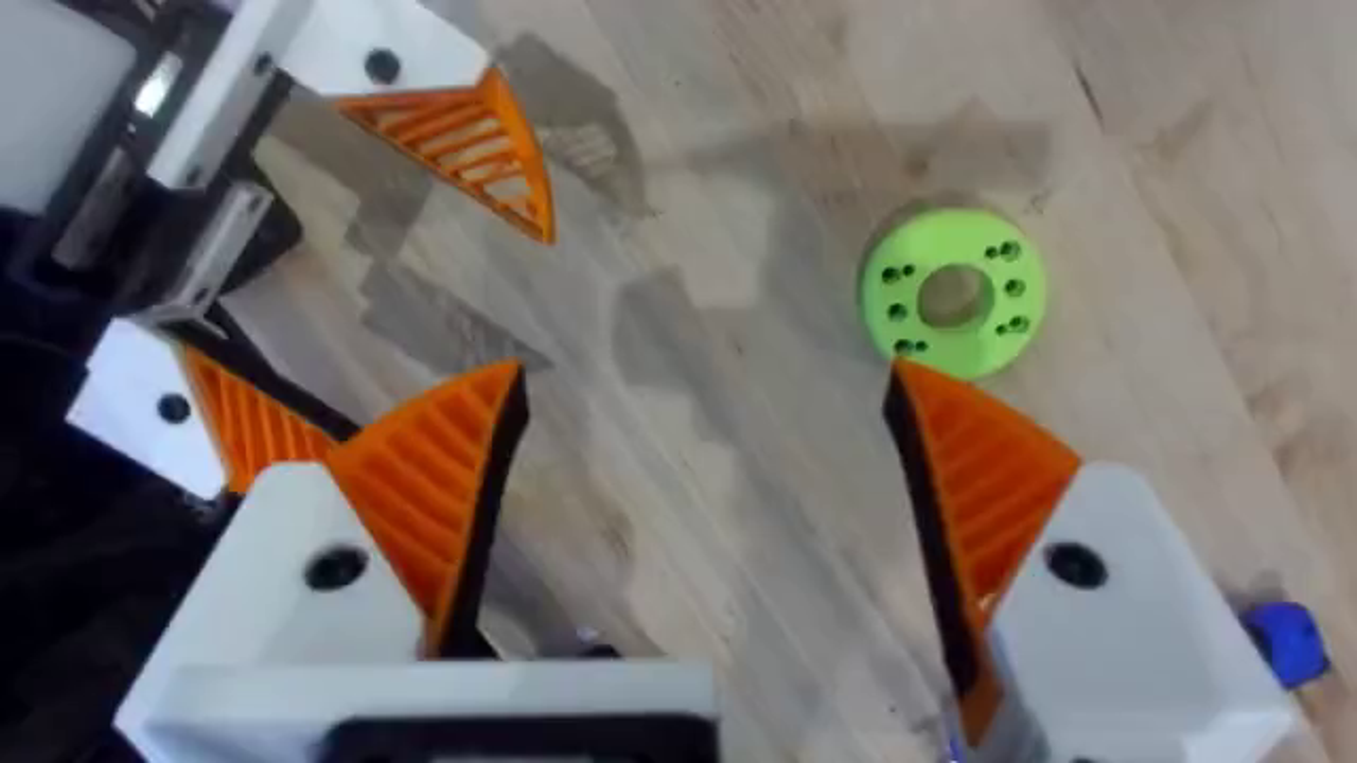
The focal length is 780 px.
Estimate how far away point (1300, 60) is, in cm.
36.0
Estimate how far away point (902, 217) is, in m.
0.395
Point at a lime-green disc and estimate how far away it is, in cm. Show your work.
Location: (955, 295)
Endpoints: (866, 263), (1041, 315)
Size in the image = √((1041 − 866)² + (315 − 263)²) = 183 px
Actual size ≈ 9.0 cm
Depth = focal length × actual size / size in the image = 780 × 9.0 / 183 = 38.4 cm
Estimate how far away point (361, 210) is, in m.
0.417
